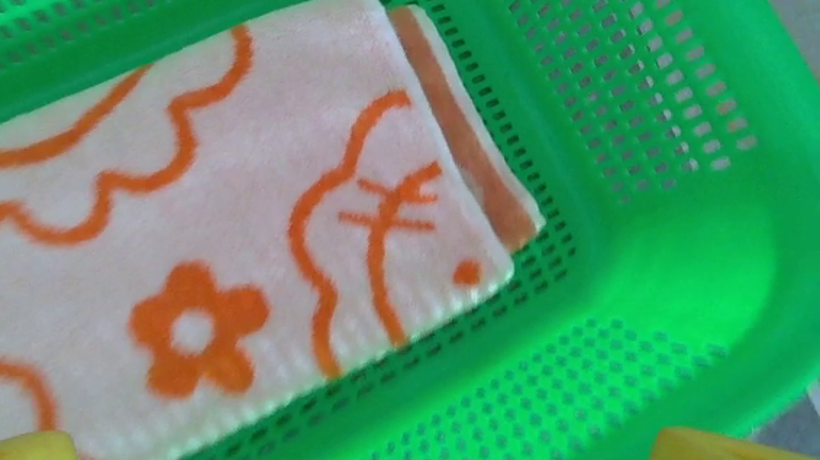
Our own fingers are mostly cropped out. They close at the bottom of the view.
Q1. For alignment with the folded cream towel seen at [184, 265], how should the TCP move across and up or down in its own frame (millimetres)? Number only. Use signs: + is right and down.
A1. [-65, 24]

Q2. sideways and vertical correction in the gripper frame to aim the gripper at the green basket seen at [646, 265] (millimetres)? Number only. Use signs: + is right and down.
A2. [119, 39]

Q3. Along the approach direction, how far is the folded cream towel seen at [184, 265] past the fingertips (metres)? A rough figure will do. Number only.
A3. 0.11

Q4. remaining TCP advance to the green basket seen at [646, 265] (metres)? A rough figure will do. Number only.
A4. 0.14

